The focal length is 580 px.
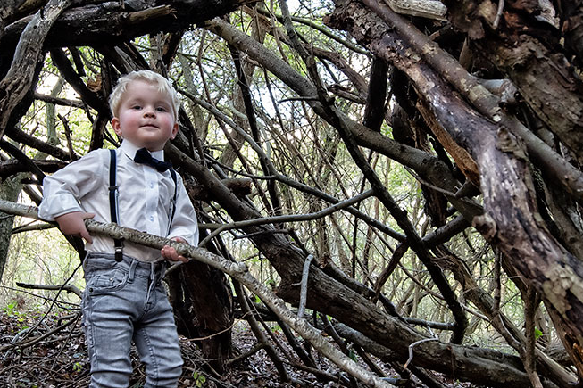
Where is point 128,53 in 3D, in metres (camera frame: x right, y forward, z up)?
(-1.02, 3.61, 0.88)

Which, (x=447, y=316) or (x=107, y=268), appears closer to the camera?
(x=107, y=268)

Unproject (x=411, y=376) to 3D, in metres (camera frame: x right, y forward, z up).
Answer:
(0.81, 3.91, -1.24)

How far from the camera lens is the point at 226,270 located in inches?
78.4

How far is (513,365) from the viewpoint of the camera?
365cm

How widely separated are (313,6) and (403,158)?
3026 millimetres

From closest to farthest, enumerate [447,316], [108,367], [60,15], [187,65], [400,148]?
[108,367] → [60,15] → [400,148] → [187,65] → [447,316]

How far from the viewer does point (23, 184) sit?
13.5 feet

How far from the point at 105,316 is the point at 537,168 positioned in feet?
5.86

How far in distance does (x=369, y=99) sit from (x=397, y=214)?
0.75 meters

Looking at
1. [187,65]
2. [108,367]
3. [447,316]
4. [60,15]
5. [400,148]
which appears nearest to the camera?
[108,367]

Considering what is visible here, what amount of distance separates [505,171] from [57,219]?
173cm

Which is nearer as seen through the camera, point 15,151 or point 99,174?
point 99,174

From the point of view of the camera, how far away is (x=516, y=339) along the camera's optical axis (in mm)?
2921

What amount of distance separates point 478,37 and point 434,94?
271 mm

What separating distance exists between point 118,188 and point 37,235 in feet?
29.4

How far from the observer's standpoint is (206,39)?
246 inches

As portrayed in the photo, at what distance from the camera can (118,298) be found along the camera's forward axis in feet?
7.93

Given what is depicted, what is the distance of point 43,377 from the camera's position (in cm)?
350

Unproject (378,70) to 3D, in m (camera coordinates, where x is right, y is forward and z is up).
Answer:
(0.50, 3.25, 0.70)

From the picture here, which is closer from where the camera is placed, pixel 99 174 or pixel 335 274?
pixel 99 174

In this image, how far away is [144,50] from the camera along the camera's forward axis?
16.9ft

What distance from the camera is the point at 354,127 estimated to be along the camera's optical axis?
3.55m
